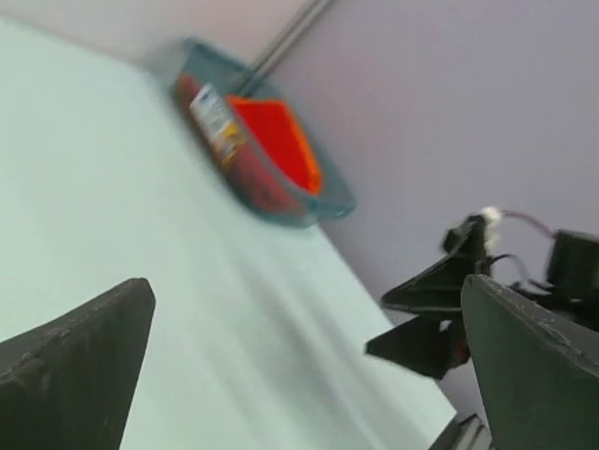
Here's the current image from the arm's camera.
Can you tell if pixel [97, 341] is closer to the camera than pixel [421, 400]?
Answer:
Yes.
Need depth of pixel [486, 168] from the camera.
Answer:
Around 863 mm.
What's the camera's distance to pixel [238, 218]?
Answer:
Around 752 mm.
Quick one: depth of pixel [296, 108]?
Answer:
Around 1027 mm.
Could you estimate how far pixel [477, 112] is from the camera?
Answer:
Around 870 mm.
Estimate the camera's range to pixel [67, 400].
Answer:
Around 100 mm.
how far is pixel [238, 218] from pixel [296, 108] in real life
Answer:
Around 356 mm.
So how far is pixel [421, 400] from pixel [477, 112]?
Answer:
Around 460 mm.
